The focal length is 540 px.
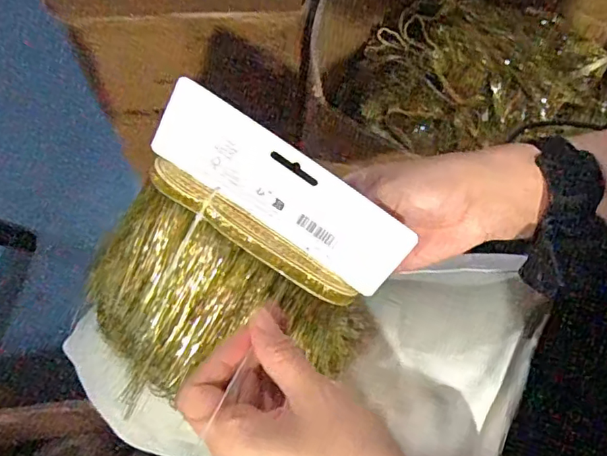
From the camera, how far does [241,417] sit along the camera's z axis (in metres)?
0.26

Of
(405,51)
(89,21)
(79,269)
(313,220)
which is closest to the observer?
(313,220)

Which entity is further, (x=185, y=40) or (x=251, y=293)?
(x=185, y=40)

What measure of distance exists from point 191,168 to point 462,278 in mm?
236

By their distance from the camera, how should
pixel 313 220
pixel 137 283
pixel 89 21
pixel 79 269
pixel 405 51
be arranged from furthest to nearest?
pixel 79 269, pixel 405 51, pixel 89 21, pixel 137 283, pixel 313 220

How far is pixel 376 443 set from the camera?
25.6cm

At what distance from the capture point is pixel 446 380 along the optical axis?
0.39 meters

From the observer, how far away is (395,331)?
40.5cm

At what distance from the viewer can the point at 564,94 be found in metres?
0.94

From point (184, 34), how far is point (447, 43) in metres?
0.43

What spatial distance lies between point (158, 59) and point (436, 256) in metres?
0.58

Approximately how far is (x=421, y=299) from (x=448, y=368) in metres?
0.06

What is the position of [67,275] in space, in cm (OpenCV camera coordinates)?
(-44.3, 8.9, 101.6)

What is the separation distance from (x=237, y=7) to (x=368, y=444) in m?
0.62

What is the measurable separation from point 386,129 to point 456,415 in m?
0.51

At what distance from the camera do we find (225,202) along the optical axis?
1.096 feet

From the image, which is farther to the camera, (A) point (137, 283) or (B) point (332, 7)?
(B) point (332, 7)

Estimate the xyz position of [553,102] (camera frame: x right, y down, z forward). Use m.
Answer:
(0.424, -0.212, 0.917)

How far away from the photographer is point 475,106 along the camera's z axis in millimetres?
837

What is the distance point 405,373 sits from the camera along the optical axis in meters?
0.40

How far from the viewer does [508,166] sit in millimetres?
333

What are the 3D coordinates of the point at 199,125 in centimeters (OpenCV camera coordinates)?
(-6.1, -6.0, 31.7)

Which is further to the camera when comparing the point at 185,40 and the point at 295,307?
the point at 185,40
